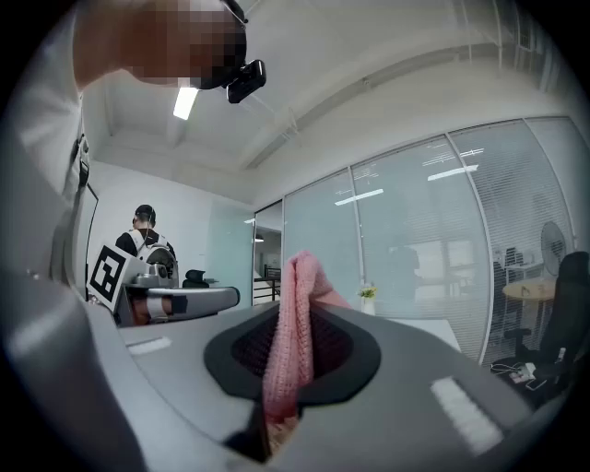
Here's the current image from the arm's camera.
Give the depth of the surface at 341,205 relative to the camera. around 62.7 in
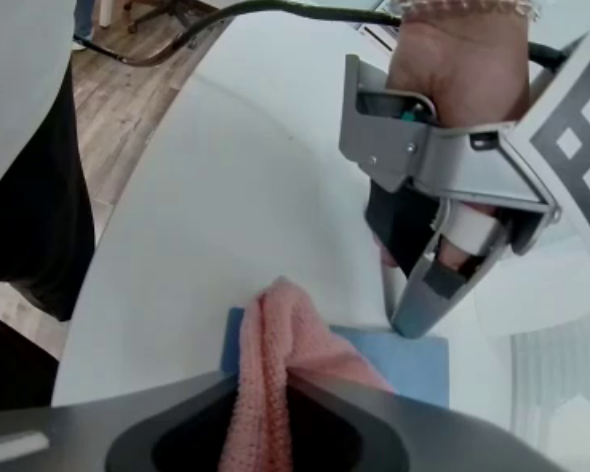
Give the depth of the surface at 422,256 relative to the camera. around 5.3 in
